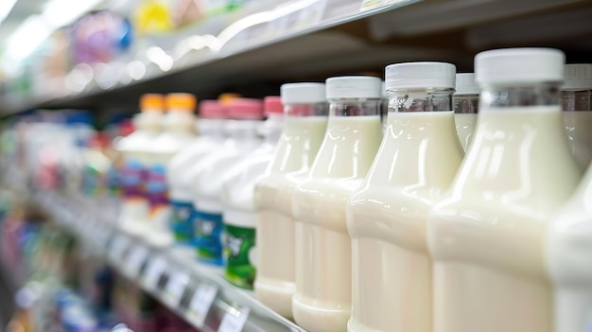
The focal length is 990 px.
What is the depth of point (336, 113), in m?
0.743
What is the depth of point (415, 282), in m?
0.645
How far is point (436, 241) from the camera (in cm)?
60.3
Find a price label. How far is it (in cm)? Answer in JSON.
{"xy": [201, 304], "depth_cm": 92.3}
